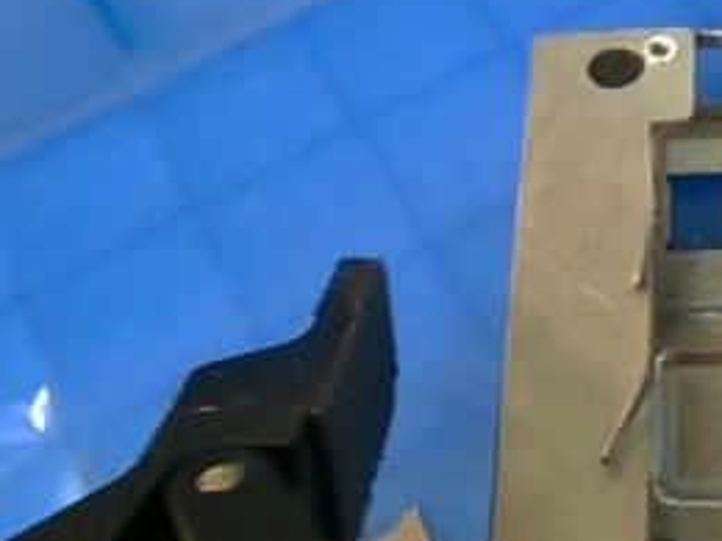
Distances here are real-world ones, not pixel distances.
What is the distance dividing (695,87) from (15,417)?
15.8 cm

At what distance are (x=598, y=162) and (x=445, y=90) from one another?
2.81 inches

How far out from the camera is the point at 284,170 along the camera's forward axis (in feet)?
0.950

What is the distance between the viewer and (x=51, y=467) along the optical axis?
26.2 cm

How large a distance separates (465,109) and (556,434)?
0.114 metres

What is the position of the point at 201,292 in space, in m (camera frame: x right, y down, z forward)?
(-0.033, 0.005, 0.277)

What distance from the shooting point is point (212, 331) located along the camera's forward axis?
0.269 metres

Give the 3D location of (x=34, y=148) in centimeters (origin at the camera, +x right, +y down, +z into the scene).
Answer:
(-7.8, -3.1, 32.0)

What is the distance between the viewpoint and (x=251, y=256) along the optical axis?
0.912 ft

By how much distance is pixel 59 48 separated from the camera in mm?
304

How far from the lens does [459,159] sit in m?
0.276

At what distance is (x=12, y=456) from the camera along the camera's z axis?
10.53 inches

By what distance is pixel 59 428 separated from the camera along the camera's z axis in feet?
0.877

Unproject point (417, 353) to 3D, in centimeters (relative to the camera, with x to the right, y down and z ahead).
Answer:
(1.2, 1.7, 24.9)

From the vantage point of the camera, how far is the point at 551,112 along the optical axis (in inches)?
9.27

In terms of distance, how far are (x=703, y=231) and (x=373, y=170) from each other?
0.084 metres
